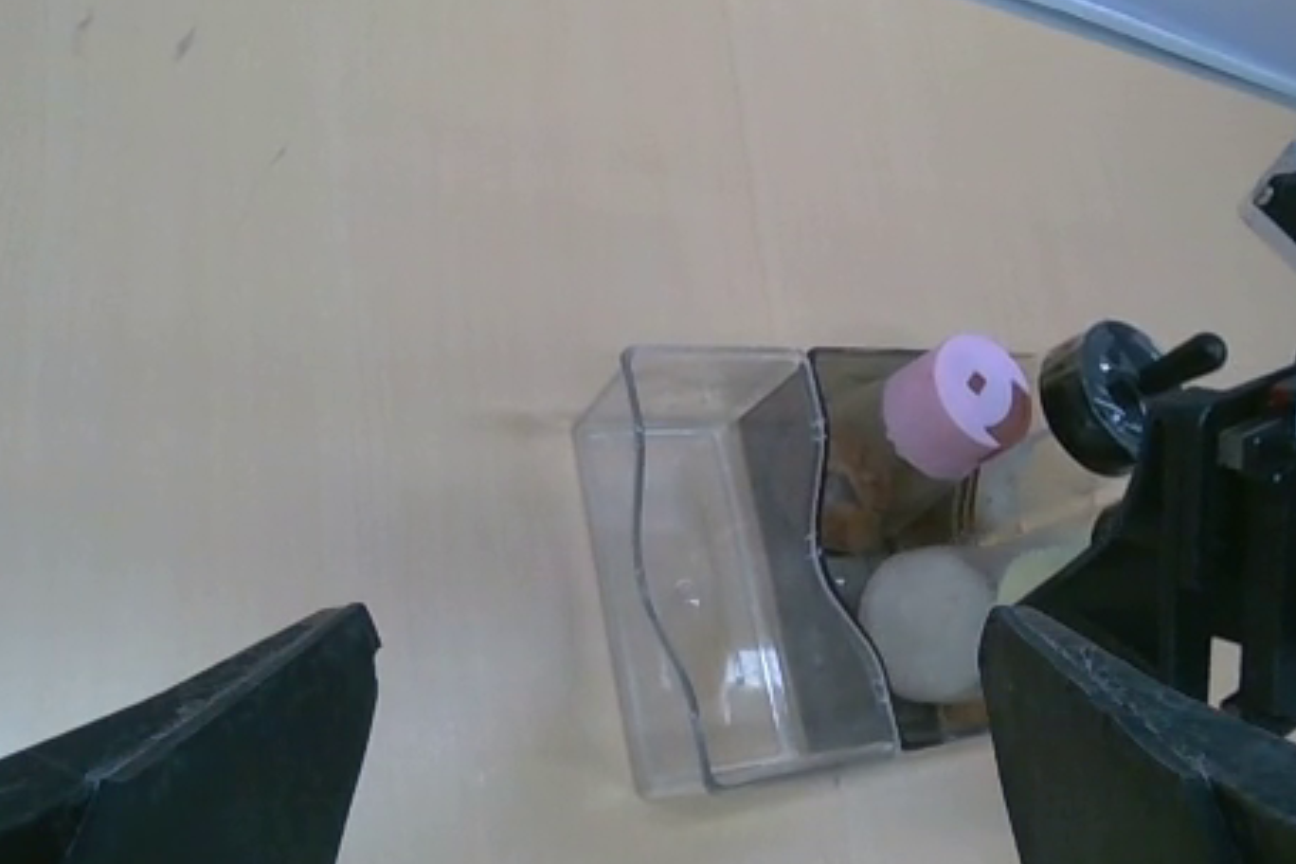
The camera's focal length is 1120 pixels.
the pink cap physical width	55 millimetres.
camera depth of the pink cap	406 millimetres.
